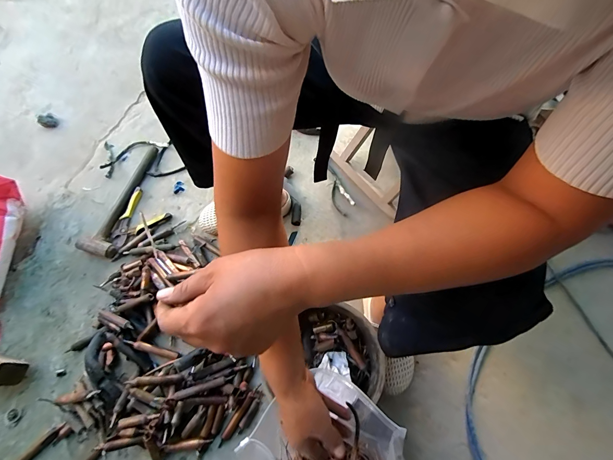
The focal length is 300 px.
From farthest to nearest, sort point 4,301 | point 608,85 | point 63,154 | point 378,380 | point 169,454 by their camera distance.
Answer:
1. point 63,154
2. point 4,301
3. point 169,454
4. point 378,380
5. point 608,85

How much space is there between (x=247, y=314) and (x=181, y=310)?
2.19 inches

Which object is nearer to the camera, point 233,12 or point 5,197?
point 233,12

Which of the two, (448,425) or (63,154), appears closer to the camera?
(448,425)

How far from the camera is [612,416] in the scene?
2.080ft

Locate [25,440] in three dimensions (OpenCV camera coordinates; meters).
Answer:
(-0.598, 0.449, 0.636)

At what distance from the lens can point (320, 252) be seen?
0.746 feet

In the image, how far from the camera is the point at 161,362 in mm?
707

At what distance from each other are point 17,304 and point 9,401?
0.742 ft

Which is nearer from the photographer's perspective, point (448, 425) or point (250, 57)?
point (250, 57)

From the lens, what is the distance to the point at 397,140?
472 mm

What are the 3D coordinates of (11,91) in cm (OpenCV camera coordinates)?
(-110.0, -51.5, 111.2)

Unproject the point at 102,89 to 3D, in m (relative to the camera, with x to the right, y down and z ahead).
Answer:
(-0.762, -0.524, 1.115)

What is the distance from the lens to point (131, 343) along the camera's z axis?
68.6cm

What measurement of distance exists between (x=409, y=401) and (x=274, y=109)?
0.658 m

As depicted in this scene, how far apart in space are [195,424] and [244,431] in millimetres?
103

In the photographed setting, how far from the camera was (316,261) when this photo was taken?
0.736 ft

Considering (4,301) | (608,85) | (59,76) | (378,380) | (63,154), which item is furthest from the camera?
(59,76)

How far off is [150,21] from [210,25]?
4.749 ft

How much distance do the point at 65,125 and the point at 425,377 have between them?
1.360 metres

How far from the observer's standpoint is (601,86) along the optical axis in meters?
0.178

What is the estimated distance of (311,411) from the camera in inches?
13.80

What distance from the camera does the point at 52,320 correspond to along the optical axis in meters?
0.749
